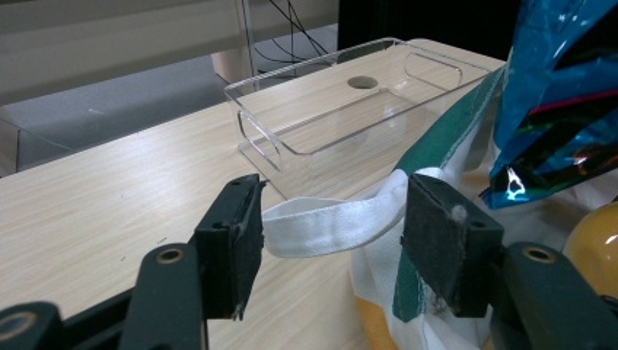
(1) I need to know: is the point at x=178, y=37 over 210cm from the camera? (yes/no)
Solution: no
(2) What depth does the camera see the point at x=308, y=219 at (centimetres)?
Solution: 12.5
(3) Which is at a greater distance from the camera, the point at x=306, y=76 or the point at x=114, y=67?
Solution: point at x=114, y=67
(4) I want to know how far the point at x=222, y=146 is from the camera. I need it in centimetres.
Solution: 38.8
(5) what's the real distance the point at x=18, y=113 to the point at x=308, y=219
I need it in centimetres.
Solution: 233.6
